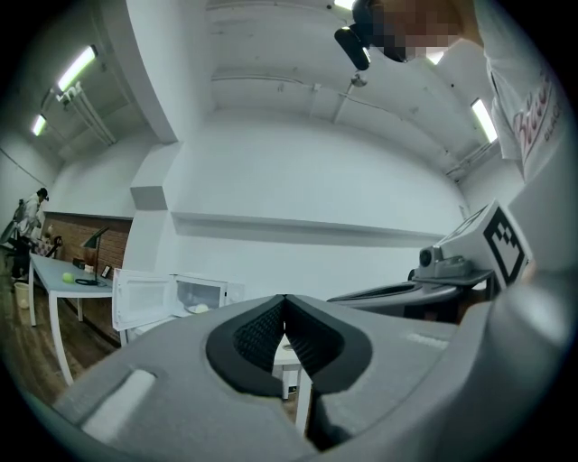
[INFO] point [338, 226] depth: 46.7 inches
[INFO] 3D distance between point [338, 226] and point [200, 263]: 48.4 inches
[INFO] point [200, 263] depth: 39.1 inches
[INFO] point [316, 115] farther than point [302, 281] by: 21.1 inches
